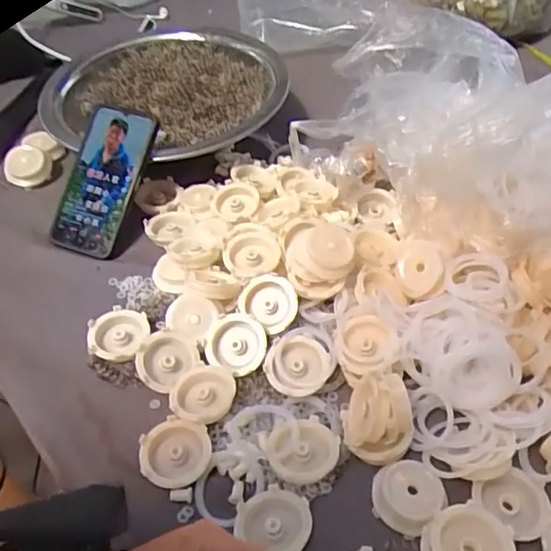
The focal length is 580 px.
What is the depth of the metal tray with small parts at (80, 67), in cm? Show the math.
Edge pixels: (37, 114), (289, 78)
Physical span: about 32.4 cm
Span in pixels = sqrt((289 - 37)^2 + (114 - 78)^2) = 255 px
Depth = focal length * physical span / span in pixels = 580 * 32.4 / 255 = 73.7 cm
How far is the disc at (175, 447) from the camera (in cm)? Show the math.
Edge pixels: (172, 415), (172, 489)
Physical span: about 5.7 cm
Span in pixels = 489 - 415 = 74 px
Depth = focal length * physical span / span in pixels = 580 * 5.7 / 74 = 44.7 cm
